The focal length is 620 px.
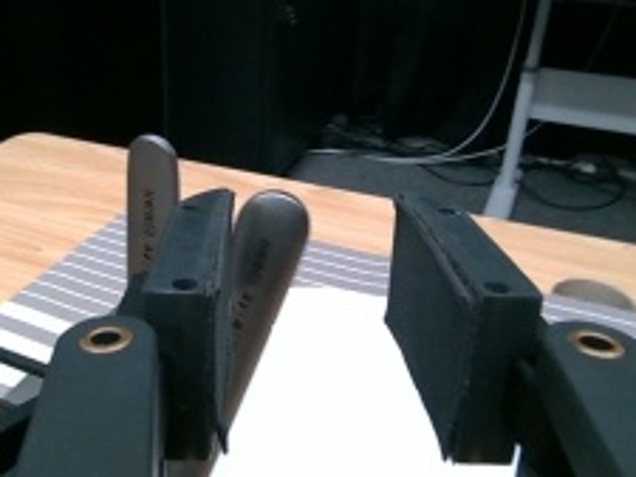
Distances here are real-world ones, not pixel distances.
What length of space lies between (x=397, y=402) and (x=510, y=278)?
261mm

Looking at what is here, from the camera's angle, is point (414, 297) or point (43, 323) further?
point (43, 323)

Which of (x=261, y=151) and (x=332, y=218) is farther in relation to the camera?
(x=261, y=151)

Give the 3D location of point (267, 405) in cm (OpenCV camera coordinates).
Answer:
(-2.7, 8.6, 32.3)

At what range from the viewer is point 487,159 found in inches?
79.18

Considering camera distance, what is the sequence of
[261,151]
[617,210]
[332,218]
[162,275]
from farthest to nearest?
[617,210]
[261,151]
[332,218]
[162,275]

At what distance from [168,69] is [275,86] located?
0.31 meters

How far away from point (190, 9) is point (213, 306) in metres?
1.45

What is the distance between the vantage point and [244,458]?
29.6 cm

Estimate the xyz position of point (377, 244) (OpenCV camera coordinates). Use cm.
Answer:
(4.3, 0.4, 46.4)

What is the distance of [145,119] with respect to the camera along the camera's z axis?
57.45 inches

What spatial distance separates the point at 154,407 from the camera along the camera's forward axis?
2.37 inches

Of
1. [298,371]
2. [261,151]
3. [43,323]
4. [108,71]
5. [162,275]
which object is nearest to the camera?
[162,275]

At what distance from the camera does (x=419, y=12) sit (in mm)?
1929

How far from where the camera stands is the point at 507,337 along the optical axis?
0.257 feet

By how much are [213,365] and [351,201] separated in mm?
448

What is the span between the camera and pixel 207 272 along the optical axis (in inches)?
3.03

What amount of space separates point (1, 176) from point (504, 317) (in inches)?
22.12

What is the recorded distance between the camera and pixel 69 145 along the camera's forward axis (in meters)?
0.60

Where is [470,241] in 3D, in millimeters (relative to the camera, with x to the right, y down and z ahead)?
(21, 0, 89)

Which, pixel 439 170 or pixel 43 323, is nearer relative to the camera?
pixel 43 323

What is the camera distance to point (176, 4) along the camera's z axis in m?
1.33

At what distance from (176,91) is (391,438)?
50.10 inches
